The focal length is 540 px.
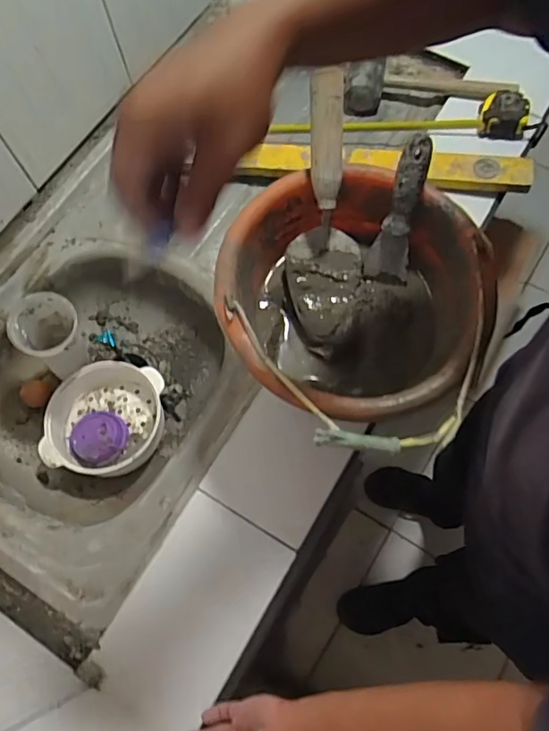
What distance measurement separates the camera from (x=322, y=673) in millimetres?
1242

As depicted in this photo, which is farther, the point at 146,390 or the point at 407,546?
the point at 407,546

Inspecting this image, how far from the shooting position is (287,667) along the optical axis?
1240 mm

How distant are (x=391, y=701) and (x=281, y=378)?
0.29 meters

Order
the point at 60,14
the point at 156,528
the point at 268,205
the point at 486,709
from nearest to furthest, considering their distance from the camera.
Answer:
the point at 486,709
the point at 268,205
the point at 156,528
the point at 60,14

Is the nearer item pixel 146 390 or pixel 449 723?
pixel 449 723

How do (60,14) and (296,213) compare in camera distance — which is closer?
(296,213)

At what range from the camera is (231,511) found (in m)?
0.66

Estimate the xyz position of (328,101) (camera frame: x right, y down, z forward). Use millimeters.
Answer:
(54, -264, 541)

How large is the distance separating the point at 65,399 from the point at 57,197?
32.5 centimetres

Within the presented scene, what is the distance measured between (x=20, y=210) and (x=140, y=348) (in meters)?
0.28

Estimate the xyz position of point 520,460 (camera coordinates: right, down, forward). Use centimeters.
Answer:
(18.4, 7.1, 40.4)

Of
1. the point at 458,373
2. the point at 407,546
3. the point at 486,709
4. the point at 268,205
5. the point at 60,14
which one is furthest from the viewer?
the point at 407,546

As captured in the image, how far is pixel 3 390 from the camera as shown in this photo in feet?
2.78

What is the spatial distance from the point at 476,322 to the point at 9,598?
0.63 meters

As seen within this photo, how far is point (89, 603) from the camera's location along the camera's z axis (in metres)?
0.66

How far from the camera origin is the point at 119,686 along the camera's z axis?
603mm

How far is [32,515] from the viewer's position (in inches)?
28.71

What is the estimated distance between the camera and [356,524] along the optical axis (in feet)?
4.45

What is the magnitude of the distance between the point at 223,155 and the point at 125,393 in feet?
2.11

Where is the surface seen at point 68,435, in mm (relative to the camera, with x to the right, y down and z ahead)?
(-323, 110, 849)

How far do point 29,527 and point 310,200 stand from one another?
0.55m

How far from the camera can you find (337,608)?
4.228ft
